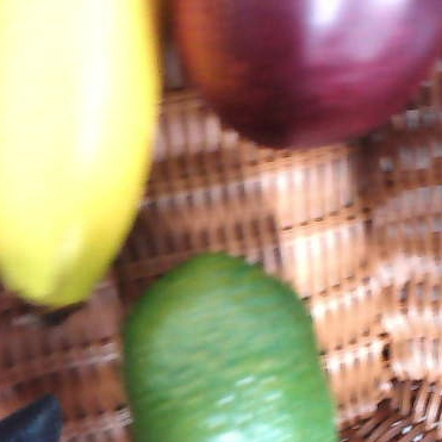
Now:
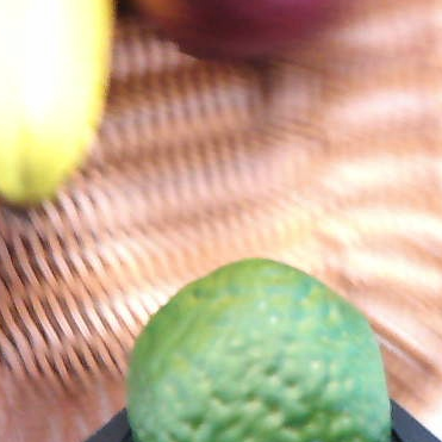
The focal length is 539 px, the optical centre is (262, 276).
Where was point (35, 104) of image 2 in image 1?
[73, 192]
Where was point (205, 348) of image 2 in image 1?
moved
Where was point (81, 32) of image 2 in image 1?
[129, 111]
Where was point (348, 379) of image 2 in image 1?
moved
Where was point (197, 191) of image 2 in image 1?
hidden
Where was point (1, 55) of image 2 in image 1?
[37, 138]
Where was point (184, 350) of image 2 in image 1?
moved
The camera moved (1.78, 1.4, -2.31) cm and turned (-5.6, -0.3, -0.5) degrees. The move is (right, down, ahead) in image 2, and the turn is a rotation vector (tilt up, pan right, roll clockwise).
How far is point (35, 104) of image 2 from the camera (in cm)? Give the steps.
Same point in image 1: (73, 192)
Lens distortion: small
With the camera's turn undone = (73, 192) rotated by (5.6, 0.3, 0.5) degrees = (73, 136)
Disparity in x = 73 − 35 = 38 px
Pixels from centre = 73 − 262 = -189 px
Depth = (focal length × move right − pixels from centre × move ahead) ÷ disparity = (539 × 1.78 − (-189) × (-2.31)) ÷ 38 = (959.42 − 436.59) ÷ 38 = 522.83 ÷ 38 = 13.8 cm
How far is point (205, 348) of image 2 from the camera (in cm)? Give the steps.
Same point in image 1: it moved, so can't triangulate
Estimated depth ≈ 8.2 cm
